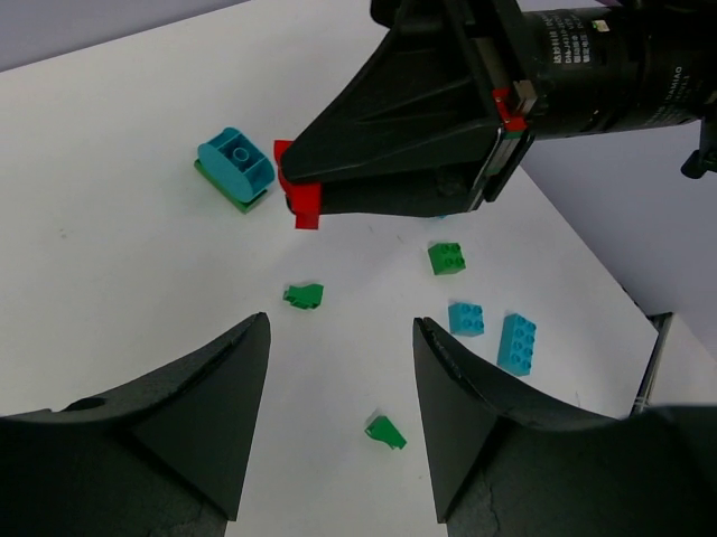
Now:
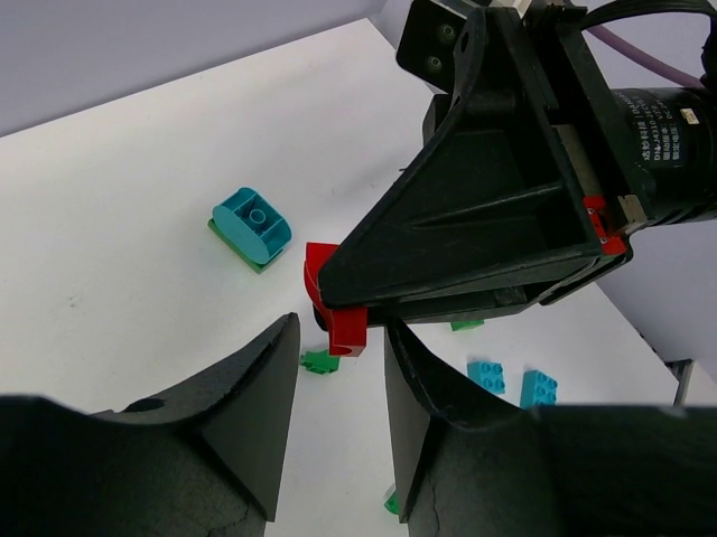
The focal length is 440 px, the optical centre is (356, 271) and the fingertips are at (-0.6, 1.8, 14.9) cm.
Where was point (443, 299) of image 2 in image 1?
[382, 179]
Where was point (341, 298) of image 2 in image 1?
[298, 173]
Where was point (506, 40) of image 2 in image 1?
out of view
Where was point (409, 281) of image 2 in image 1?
[351, 159]
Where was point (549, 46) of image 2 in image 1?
out of view
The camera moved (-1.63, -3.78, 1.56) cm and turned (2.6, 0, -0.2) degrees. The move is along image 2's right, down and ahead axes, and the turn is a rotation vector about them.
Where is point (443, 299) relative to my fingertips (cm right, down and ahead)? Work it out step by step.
Same point in image 1: (382, 179)
Lens distortion: small
Without the rotation = (382, 179) rotated by (-2.6, 0, 0.2) degrees = (382, 200)
Disparity in y = 200 - 299 = -99 px
Pixels from centre = 200 - 271 = -71 px
Depth = (focal length * move down - pixels from centre * move ahead) / disparity = (440 * (-3.78) - (-71) * 1.56) / (-99) = (-1663.2 - (-110.76)) / (-99) = -1552.44 / (-99) = 15.7 cm
Right of the camera = (x - centre x) * depth / focal length = (443 - 356) * 15.7 / 440 = 3.1 cm
Down from the camera = (y - centre y) * depth / focal length = (299 - 271) * 15.7 / 440 = 1.0 cm
Offset = (right, down, depth) - fingertips = (3.1, 1.0, 15.7) - (-0.6, 1.8, 14.9) = (3.7, -0.8, 0.8) cm
Between the fingers? maybe
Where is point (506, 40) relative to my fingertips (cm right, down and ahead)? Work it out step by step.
Same point in image 1: out of view, so can't triangulate
Depth by eye: about 14.7 cm
Right of the camera = (x - centre x) * depth / focal length = (506 - 356) * 14.7 / 440 = 5.0 cm
Down from the camera = (y - centre y) * depth / focal length = (40 - 271) * 14.7 / 440 = -7.7 cm
Offset = (right, down, depth) - fingertips = (5.0, -7.7, 14.7) - (-0.6, 1.8, 14.9) = (5.6, -9.5, -0.2) cm
Between the fingers? no
